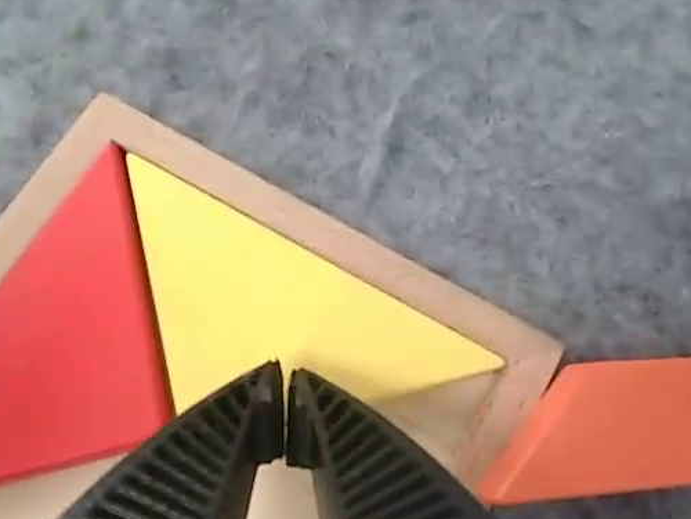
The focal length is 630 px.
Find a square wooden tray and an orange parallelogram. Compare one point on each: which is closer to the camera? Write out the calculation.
Square wooden tray: pixel (332, 245), depth ≈ 14.5 cm
Orange parallelogram: pixel (635, 421), depth ≈ 12.3 cm
Compare the depths: 12.3 < 14.5
Closer to the camera: orange parallelogram
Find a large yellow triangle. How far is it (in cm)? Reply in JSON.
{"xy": [277, 295], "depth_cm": 14.2}
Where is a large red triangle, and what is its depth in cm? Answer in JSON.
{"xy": [26, 366], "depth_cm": 13.4}
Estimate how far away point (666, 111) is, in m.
0.158
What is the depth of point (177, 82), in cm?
16.1
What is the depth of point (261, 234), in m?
0.146
